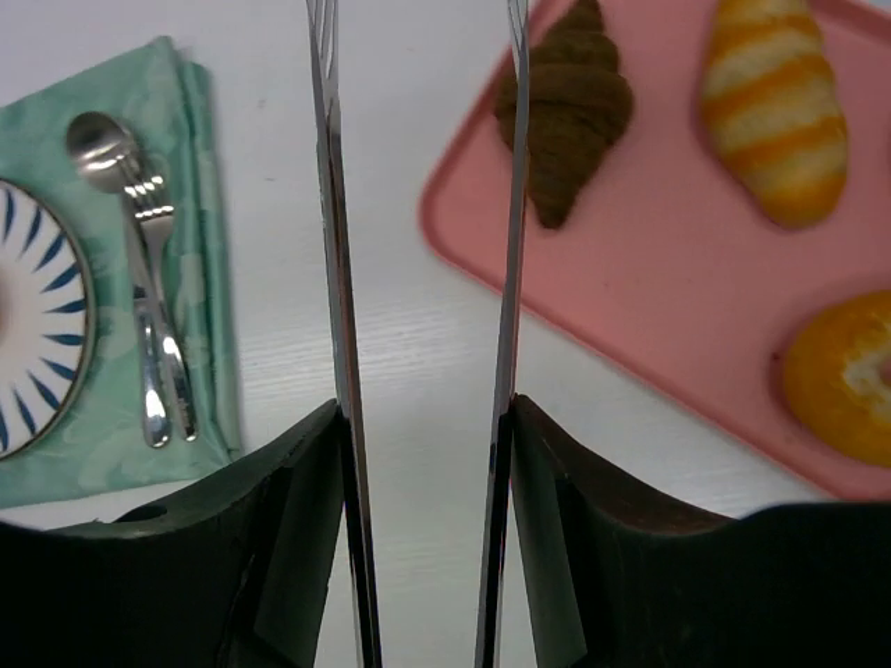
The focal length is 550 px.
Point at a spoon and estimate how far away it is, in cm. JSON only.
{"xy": [98, 139], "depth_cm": 35.0}
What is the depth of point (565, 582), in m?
0.076
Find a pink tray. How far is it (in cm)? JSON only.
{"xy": [668, 320], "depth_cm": 29.1}
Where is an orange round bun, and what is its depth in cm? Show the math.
Location: (842, 377)
Edge pixels: (833, 305), (833, 447)
Size in pixels = 447 − 305 = 142 px
True size ≈ 6.5 cm
Depth = focal length × true size ÷ size in pixels = 550 × 6.5 ÷ 142 = 25.2 cm
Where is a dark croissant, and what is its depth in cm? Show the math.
Location: (570, 113)
Edge pixels: (530, 113), (631, 115)
Size in pixels = √((631 − 530)² + (115 − 113)²) = 101 px
True size ≈ 5.1 cm
Depth = focal length × true size ÷ size in pixels = 550 × 5.1 ÷ 101 = 27.8 cm
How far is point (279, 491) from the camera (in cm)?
8.8
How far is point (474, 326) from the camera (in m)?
0.317
